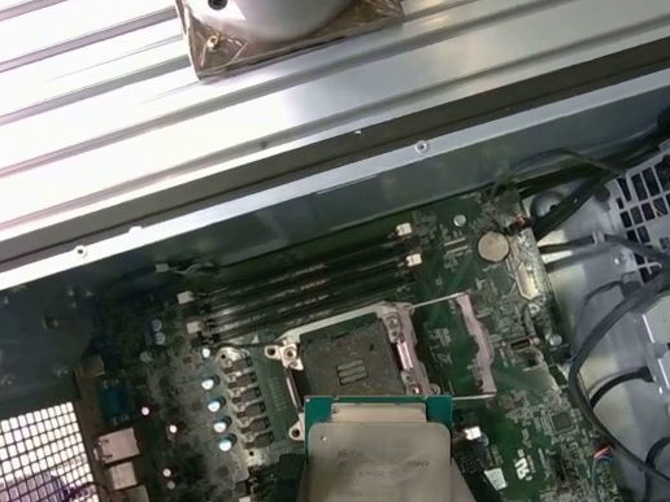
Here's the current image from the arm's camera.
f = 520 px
(1) In three-dimensional space, how far apart are the spot at pixel <251, 157> and the cpu cover at <471, 345> in inches? No need to be exact. Leave out the unit.
Solution: 8
(2) how far is the spot at pixel <388, 283> from the green motherboard at <527, 435> in real life
[inches] No need to be exact. Leave out the unit.
Solution: 5
(3) How far back from the lens is the spot at pixel <105, 335> in inches? No need to be exact. Leave out the unit.
Solution: 14
(4) Distance from camera to the cpu cover at <471, 345> minus distance to the spot at pixel <652, 109>: what is it in inches? No need to be exact. Leave out the unit.
Solution: 2
(5) whether the spot at pixel <521, 496> is farther from the viewer than the spot at pixel <322, 454>
Solution: Yep.
(6) Is the green motherboard at <527, 435> less than 5 inches from the camera?
Solution: Nope.
(7) Which is nearer in depth, the spot at pixel <251, 157> or the spot at pixel <439, 467>?
Solution: spot at pixel <439, 467>
(8) Tell me how far it is between the spot at pixel <322, 454> and the spot at pixel <521, 496>. [inches] No need to be exact. Leave out the unit.
Solution: 9
